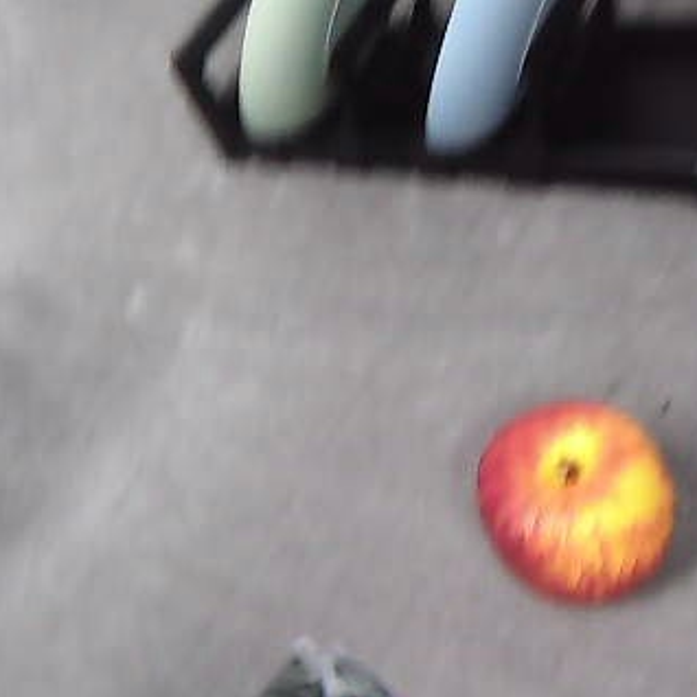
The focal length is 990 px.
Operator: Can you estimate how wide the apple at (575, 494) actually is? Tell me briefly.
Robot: A grasp on the apple at (575, 494) requires a jaw opening of about 0.066 m.
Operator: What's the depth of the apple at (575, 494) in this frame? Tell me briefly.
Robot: The apple at (575, 494) has a depth from the camera of 0.348 m.
